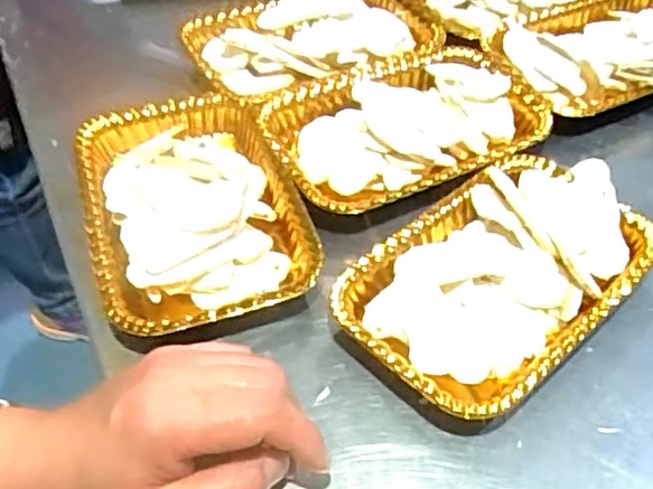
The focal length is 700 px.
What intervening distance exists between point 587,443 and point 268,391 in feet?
0.55

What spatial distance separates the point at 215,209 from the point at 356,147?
4.44 inches

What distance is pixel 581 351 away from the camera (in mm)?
382

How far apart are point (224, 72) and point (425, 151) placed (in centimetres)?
17.4

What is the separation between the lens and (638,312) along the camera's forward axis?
400 millimetres

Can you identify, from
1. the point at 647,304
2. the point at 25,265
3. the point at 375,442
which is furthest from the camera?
the point at 25,265

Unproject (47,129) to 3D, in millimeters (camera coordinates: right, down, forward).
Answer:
(-189, -78, 514)

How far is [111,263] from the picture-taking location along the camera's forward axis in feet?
1.33

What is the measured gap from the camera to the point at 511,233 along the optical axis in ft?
1.36

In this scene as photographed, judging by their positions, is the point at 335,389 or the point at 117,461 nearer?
the point at 117,461

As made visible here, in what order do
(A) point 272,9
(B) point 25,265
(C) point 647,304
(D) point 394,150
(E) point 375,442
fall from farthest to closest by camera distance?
(B) point 25,265, (A) point 272,9, (D) point 394,150, (C) point 647,304, (E) point 375,442

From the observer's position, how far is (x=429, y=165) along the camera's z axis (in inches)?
17.90

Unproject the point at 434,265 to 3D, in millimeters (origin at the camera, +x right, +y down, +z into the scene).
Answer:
(63, 12, 404)

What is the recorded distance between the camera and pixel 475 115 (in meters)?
0.50

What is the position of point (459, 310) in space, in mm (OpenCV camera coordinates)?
(77, 38, 393)

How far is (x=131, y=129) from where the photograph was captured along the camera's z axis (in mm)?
493

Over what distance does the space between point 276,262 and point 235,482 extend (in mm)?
151

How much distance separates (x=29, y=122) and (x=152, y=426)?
30.9 cm

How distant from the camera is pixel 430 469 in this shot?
0.34 metres

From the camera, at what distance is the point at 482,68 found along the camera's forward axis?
1.720 ft

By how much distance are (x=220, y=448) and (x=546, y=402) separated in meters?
0.17

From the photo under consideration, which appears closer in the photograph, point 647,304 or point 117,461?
point 117,461
